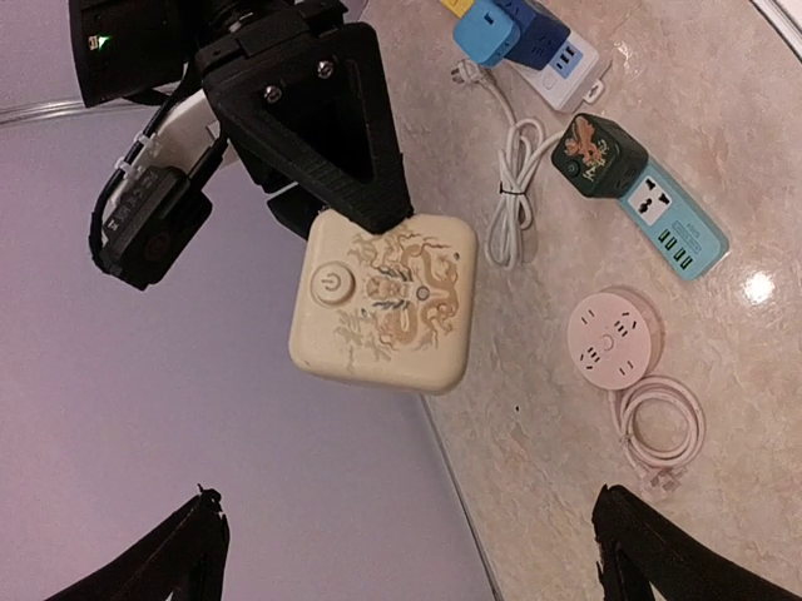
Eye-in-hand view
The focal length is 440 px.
fingertips → the white power strip at 569,80 - 42.9 centimetres
